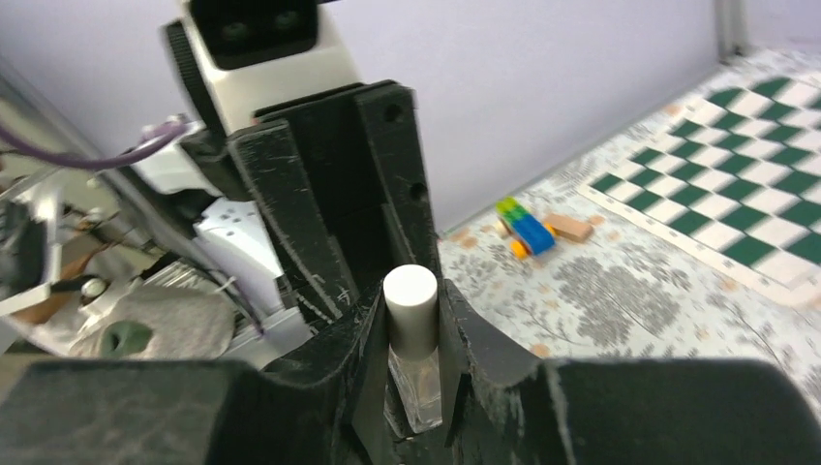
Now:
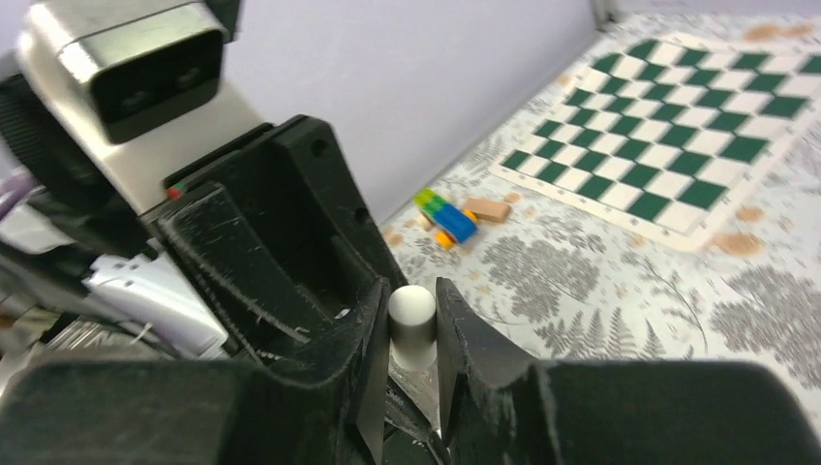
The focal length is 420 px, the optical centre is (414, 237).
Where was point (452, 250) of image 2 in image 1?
[525, 261]
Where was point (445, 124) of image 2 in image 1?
[538, 138]
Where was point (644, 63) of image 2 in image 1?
[769, 101]
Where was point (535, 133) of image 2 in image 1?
[632, 159]
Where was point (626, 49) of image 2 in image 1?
[751, 85]
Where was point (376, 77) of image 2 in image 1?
[478, 82]
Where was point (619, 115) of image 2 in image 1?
[729, 153]
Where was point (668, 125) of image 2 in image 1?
[787, 170]
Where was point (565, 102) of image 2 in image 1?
[671, 132]
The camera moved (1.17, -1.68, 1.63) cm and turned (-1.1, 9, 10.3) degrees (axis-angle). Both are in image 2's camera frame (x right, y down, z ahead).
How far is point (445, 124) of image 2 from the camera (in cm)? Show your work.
Match in image 1: (538, 138)
Lens distortion: small
With the camera's turn undone = (538, 138) rotated by (1.1, -9, -10.3) degrees = (450, 118)
Parallax in y = 118 - 124 = -6 px, too small to triangulate
Depth by eye: about 78.3 cm
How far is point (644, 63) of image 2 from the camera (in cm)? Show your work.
Match in image 1: (769, 101)
Lens distortion: small
With the camera's turn undone = (769, 101) rotated by (1.1, -9, -10.3) degrees = (644, 57)
Parallax in y = 57 - 63 = -6 px, too small to triangulate
Depth by eye: about 63.6 cm
